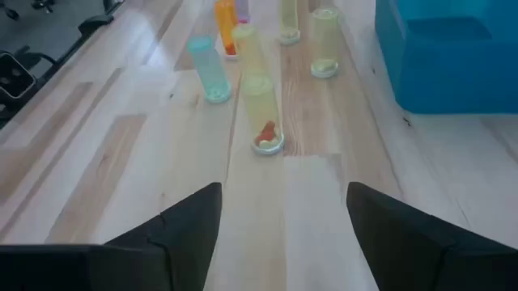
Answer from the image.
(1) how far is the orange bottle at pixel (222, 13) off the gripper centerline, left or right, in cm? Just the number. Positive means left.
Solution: 5.2
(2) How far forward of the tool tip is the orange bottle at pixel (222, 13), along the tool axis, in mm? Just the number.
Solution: 215
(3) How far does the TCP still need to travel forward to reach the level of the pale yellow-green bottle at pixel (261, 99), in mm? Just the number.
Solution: 121
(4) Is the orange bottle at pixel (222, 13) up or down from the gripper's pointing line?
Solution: up
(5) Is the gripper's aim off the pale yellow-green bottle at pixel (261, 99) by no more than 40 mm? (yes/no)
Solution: yes
